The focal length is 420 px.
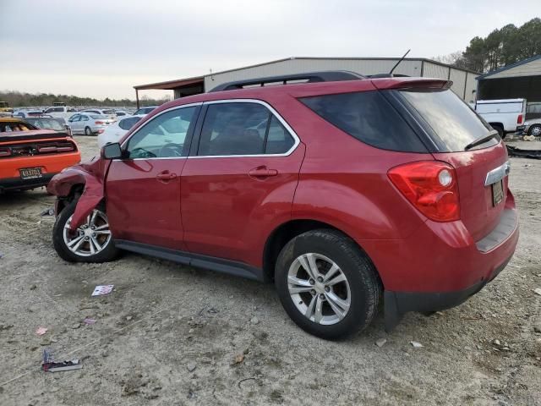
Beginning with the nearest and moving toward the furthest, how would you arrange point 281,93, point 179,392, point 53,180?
1. point 179,392
2. point 281,93
3. point 53,180

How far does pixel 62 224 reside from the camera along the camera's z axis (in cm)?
461

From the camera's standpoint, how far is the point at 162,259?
169 inches

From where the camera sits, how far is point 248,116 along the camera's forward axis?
3236mm

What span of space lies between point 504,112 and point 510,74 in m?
10.2

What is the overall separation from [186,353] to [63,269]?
2.29m

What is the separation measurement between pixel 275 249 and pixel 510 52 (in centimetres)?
6167

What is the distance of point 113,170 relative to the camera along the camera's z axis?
4188mm

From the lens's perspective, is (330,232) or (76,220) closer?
(330,232)

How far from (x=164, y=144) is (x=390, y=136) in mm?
2204

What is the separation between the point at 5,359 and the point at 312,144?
8.33 feet

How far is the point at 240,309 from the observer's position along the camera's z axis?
3.48 metres

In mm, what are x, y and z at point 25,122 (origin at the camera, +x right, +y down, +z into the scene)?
(-5215, -1720, 8891)

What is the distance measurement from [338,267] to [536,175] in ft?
29.4

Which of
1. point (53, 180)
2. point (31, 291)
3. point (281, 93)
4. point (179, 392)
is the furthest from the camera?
point (53, 180)

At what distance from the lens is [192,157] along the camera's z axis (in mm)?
3496

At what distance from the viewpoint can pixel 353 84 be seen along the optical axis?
2.75m

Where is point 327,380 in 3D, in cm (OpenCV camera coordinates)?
(35, 109, 256)

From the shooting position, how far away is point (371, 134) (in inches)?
102

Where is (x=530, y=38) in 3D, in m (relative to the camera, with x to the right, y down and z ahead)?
(31.68, -20.04, 50.84)

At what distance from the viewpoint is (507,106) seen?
64.8ft

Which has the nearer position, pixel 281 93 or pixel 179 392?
pixel 179 392

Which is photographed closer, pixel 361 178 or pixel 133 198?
pixel 361 178
